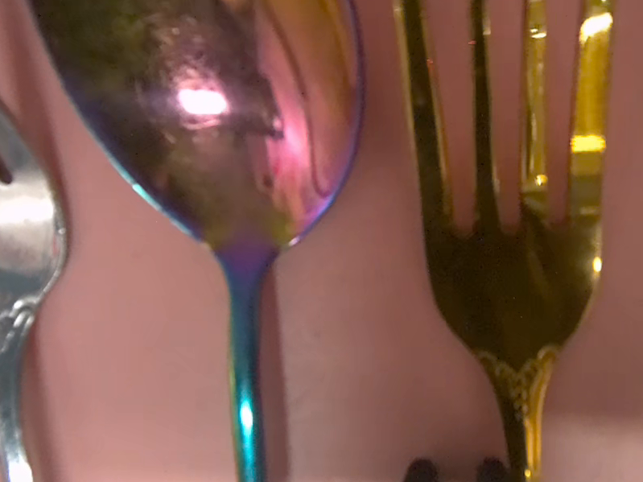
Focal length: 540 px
<question>Judging from the image, how far is the iridescent spoon seen at (190, 39) from the gold fork seen at (517, 271)? (Unit: inches)</question>
<answer>2.2 inches</answer>
<question>Find the depth of the iridescent spoon seen at (190, 39). (Unit: inches)</question>
<answer>2.7 inches</answer>
<question>How far off is the gold fork seen at (517, 271) from whoever took this picture? (Unit: inches)</question>
<answer>3.2 inches</answer>
<question>Which sits in front relative to the camera, pixel (591, 144) or pixel (85, 371)?</question>
<answer>pixel (591, 144)</answer>
<question>What is the Euclidean distance between pixel (85, 371) and pixel (160, 343)? (Unit: inches)</question>
<answer>0.6 inches</answer>
